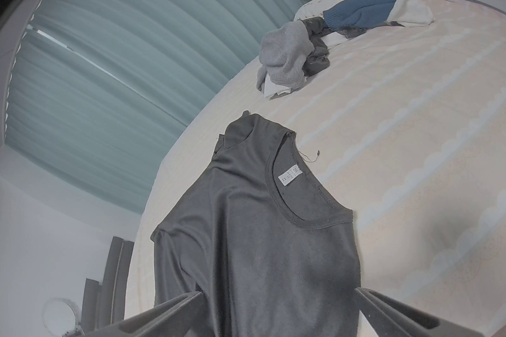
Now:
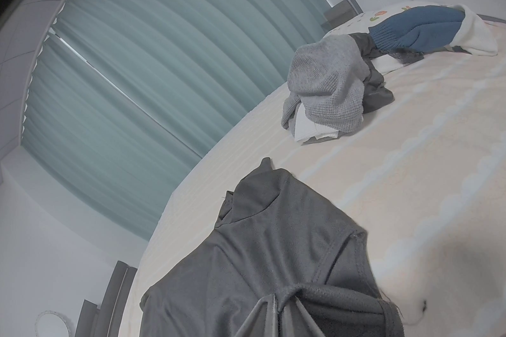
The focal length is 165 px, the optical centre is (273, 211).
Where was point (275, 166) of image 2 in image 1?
[251, 113]
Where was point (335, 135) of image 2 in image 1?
[289, 91]
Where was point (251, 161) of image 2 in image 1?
[235, 116]
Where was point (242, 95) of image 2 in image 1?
[224, 65]
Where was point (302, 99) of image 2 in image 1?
[268, 69]
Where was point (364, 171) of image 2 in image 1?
[299, 108]
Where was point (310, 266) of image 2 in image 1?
[268, 152]
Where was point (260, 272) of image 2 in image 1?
[243, 165]
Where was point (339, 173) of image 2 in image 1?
[287, 111]
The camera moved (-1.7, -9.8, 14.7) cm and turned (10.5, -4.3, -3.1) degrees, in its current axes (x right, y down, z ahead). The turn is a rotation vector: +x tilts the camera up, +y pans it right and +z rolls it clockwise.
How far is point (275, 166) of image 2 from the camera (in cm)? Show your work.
Match in image 1: (251, 113)
Lens distortion: too large to triangulate
Depth ≈ 29.7 cm
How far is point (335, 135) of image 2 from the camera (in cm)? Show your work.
Match in image 1: (289, 91)
Lens distortion: too large to triangulate
Depth ≈ 21.9 cm
